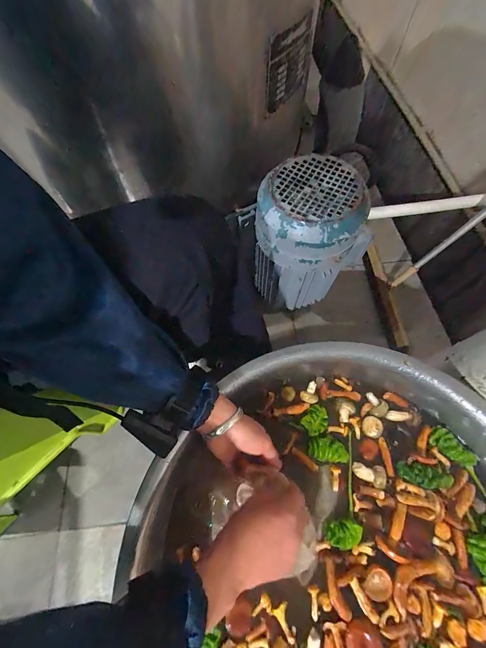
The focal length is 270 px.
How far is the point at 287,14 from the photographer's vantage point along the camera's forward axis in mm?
337

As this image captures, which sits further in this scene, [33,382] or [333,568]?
[333,568]

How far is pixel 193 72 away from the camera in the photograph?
48.7 cm

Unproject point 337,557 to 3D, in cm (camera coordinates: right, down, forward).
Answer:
(12.5, 31.0, 35.6)

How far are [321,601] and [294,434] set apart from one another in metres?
0.196

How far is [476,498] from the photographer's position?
0.381 metres

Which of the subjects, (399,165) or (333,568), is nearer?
(333,568)

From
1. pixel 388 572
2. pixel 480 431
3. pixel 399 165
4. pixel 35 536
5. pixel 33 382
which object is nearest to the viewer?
pixel 33 382

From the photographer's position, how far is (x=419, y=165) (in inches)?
37.15

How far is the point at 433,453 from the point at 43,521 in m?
0.828

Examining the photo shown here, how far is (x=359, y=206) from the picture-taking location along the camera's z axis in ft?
1.205

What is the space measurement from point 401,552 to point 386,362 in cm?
25.0

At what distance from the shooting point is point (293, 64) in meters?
0.429

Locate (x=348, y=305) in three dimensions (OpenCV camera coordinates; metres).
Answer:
(0.324, -0.057, 0.819)

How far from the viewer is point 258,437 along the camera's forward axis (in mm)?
347

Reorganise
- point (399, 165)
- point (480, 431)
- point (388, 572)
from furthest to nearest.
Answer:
point (399, 165) > point (480, 431) > point (388, 572)

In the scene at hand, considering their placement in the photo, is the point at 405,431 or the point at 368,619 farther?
the point at 405,431

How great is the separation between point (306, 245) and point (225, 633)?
1.647 ft

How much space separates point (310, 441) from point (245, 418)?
5.13 inches

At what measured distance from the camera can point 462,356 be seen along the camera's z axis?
0.425m

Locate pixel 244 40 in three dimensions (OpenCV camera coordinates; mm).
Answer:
(2, -428, 404)

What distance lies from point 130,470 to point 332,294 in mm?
729

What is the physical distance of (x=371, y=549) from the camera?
0.360m
